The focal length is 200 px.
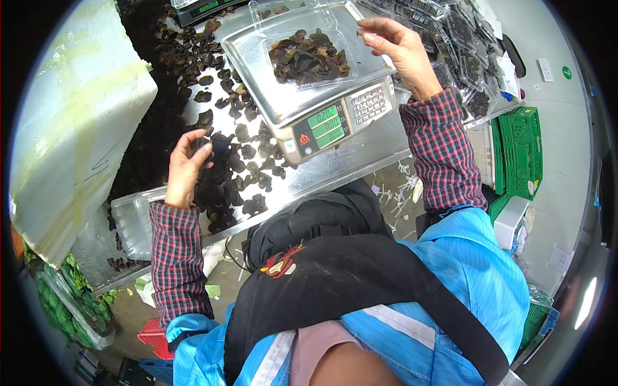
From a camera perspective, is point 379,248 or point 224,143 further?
point 224,143

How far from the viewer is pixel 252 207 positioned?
476mm

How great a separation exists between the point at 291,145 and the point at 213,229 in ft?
0.986

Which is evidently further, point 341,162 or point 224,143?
point 341,162

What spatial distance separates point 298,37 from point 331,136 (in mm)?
246

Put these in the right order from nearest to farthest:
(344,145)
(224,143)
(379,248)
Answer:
(379,248) < (224,143) < (344,145)

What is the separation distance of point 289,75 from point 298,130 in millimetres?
123

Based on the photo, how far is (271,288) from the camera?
19.7 cm

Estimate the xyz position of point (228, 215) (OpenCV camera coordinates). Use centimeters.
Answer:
(-21.7, 4.3, 47.4)

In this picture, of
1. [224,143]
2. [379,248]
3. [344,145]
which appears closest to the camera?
[379,248]

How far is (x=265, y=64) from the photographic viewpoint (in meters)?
0.322

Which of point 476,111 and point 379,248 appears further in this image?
point 476,111

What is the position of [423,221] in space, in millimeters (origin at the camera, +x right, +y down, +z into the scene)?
(182, 39, 292)

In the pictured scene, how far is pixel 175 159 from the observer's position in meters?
0.264

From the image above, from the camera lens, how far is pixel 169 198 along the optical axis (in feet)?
0.833

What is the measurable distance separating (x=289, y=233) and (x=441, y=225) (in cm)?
25.7

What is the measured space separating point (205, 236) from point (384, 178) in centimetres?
129.1

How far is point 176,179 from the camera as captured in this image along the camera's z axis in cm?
25.9

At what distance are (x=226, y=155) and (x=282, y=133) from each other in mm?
153

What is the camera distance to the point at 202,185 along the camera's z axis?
1.395 feet

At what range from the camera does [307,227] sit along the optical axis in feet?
1.159

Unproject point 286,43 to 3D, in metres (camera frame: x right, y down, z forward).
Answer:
(-0.052, -0.297, 0.292)

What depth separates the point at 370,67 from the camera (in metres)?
0.366
